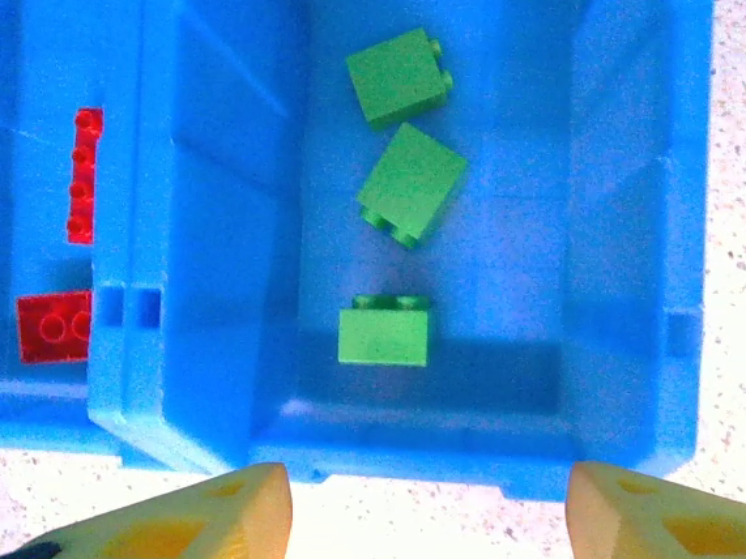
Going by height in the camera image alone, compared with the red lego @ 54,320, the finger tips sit lower.
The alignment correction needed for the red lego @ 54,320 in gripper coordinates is 0.171 m left and 0.040 m down.
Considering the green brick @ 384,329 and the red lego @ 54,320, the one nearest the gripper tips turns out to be the green brick.
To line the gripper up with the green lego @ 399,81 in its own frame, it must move 0.059 m up.
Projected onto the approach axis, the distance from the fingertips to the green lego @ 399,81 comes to 0.178 m.
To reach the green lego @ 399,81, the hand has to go left.
